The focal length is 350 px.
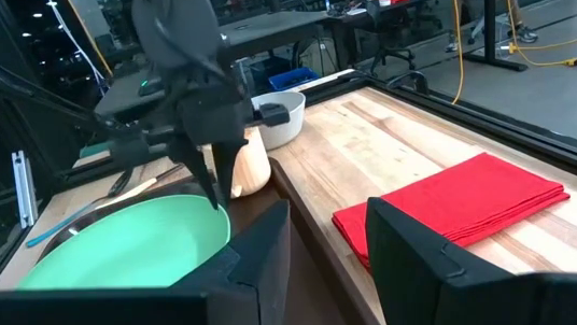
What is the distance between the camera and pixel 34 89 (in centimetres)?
66.5

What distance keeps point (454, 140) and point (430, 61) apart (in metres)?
3.314

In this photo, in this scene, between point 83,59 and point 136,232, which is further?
point 83,59

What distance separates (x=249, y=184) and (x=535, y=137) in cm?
38.4

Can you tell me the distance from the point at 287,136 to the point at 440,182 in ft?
0.966

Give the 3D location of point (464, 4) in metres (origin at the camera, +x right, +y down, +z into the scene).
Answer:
(1.654, -1.482, 3.193)

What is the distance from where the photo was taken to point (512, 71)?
9.211 feet

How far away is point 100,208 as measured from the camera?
57.4 centimetres

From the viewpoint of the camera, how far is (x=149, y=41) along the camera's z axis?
259 millimetres

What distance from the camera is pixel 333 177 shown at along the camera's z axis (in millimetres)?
511

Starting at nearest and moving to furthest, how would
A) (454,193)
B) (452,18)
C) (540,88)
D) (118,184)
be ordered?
1. (454,193)
2. (118,184)
3. (540,88)
4. (452,18)

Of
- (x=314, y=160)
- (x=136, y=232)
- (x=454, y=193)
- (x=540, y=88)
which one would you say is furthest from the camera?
(x=540, y=88)

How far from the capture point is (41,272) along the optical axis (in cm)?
41.7

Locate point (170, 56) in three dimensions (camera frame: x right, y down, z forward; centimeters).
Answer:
(-9.1, -8.2, 26.9)

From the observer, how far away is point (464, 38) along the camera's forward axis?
3.477 meters

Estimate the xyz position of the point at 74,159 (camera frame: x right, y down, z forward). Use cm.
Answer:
(-48.9, -0.6, 80.1)

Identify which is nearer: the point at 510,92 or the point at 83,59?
the point at 510,92

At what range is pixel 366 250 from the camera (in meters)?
0.353

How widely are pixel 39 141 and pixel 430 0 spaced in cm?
256.4

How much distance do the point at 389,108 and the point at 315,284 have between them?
1.436 ft

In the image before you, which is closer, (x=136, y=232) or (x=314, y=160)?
(x=136, y=232)

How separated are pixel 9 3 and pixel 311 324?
421.8 centimetres

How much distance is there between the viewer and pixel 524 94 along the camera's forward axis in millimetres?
2417
